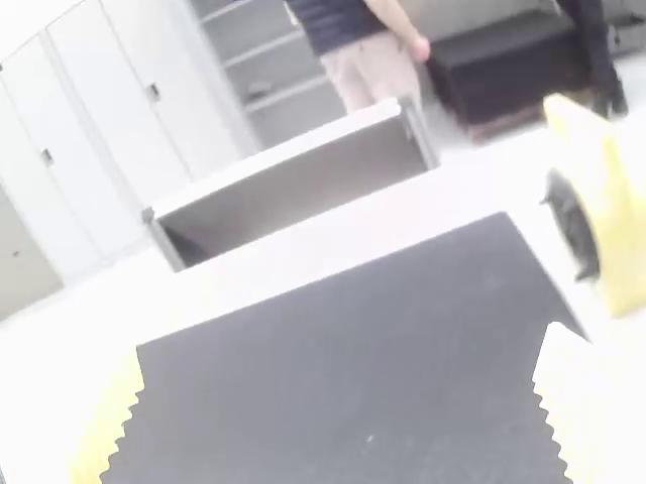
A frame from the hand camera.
the point at (396, 308) camera distance (centimetres) = 73.0
camera range to the point at (375, 145) (centimetres) = 142.5
the point at (236, 393) depth (from camera) (centimetres) = 70.8
measured depth of the point at (218, 289) (centimetres) = 102.4
true distance the point at (375, 145) to the point at (396, 308) (centimetres) = 77.9
direct distance the point at (121, 262)–the point at (236, 393) (centimetres) = 376.1
farther from lens, the point at (7, 191) or the point at (400, 203) = point at (7, 191)
